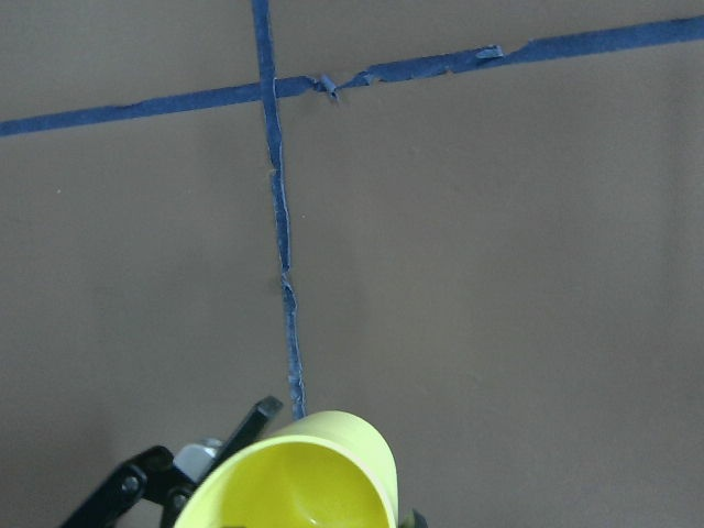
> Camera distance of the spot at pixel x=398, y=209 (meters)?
0.278
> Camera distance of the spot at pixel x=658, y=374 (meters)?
0.252
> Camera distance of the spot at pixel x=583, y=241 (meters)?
0.252
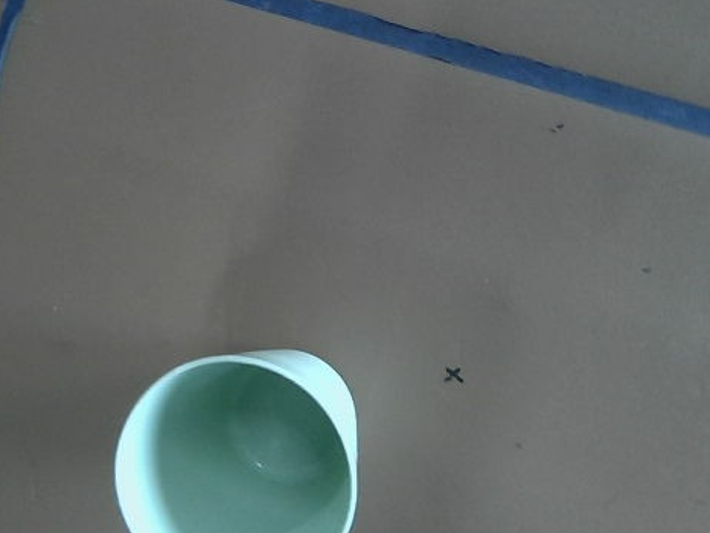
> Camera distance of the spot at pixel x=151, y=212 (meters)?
0.303
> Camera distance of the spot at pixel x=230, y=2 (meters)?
0.295
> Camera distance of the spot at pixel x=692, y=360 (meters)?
0.277
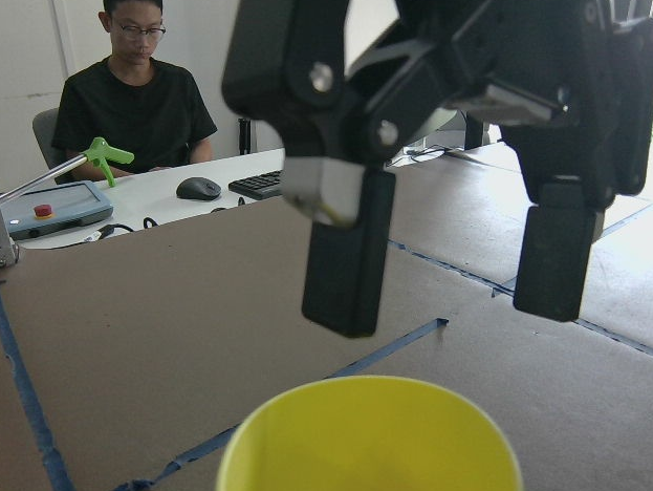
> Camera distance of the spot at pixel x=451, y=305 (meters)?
0.458
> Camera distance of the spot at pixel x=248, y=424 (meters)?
0.130
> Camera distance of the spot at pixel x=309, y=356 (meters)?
0.391
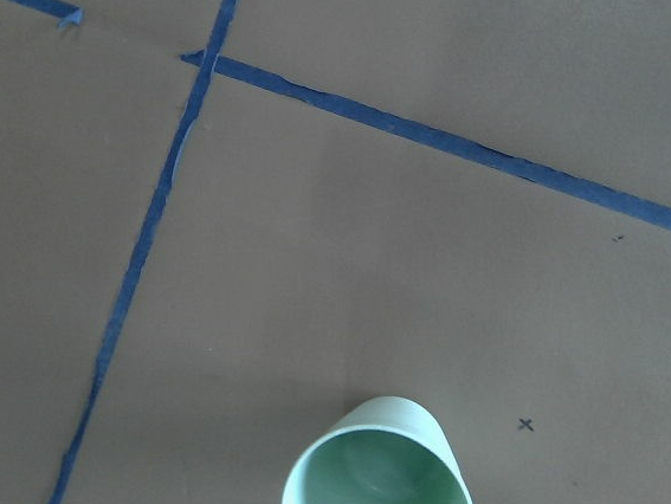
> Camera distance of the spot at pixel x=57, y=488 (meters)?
0.338
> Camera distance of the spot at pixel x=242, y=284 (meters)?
0.314
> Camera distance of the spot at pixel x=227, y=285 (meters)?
0.316
